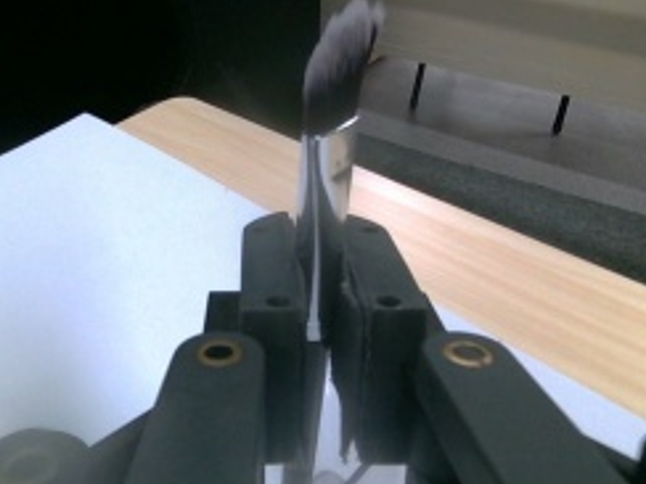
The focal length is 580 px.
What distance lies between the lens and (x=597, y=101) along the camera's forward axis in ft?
4.204

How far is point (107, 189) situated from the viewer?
39.9cm

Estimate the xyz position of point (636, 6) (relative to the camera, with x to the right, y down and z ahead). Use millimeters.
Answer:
(587, -446, 1134)

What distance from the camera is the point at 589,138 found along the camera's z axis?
64.08 inches

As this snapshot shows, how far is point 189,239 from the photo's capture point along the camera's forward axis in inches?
13.91

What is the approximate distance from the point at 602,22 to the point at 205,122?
99.6cm

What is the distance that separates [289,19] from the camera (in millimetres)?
1168

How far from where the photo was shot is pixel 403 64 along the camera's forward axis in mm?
2032

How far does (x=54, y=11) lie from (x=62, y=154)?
1.427ft

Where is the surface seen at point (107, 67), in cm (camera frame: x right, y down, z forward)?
(-33.5, -27.2, 85.6)

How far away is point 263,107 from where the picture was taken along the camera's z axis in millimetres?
1221

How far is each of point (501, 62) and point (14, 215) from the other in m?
1.215

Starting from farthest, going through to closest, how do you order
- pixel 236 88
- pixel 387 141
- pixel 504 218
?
pixel 387 141
pixel 504 218
pixel 236 88

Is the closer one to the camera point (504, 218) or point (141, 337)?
point (141, 337)

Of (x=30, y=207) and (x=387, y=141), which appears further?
(x=387, y=141)

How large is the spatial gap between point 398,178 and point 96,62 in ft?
2.930

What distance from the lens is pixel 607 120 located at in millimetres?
1686

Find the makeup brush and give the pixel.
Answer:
(324, 175)
